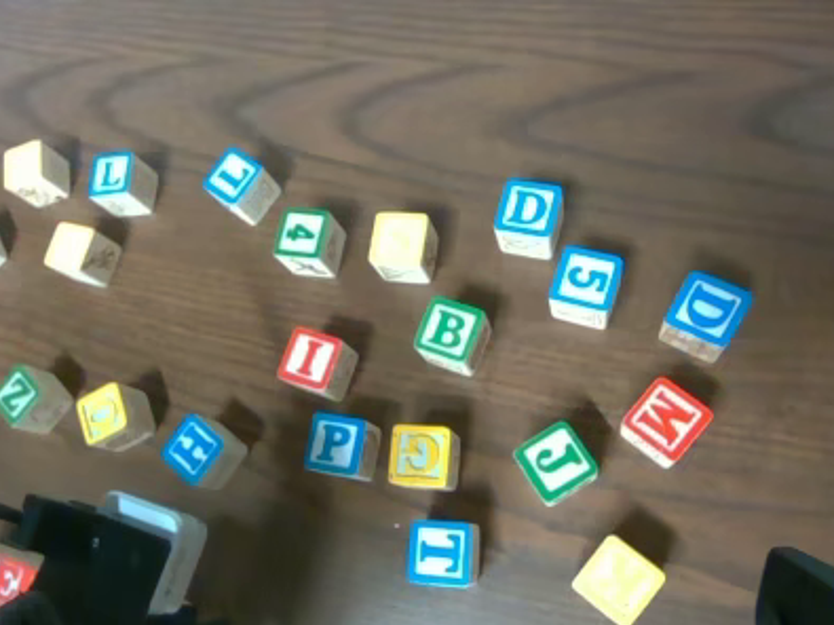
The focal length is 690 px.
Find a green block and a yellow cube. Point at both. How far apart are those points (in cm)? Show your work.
Green block: pixel (554, 461), depth ~ 32.6 cm
Yellow cube: pixel (619, 579), depth ~ 30.6 cm
Difference in the image plane ~ 5.6 cm
Depth difference = 32.6 - 30.6 = 2.0 cm
Distance = sqrt(difference in the image plane**2 + depth difference**2) = sqrt(5.6**2 + 2.0**2) = 5.9 cm
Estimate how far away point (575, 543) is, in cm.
34.4
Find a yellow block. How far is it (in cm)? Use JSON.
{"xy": [104, 421], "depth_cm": 40.4}
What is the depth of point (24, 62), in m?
0.540
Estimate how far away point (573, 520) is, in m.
0.347
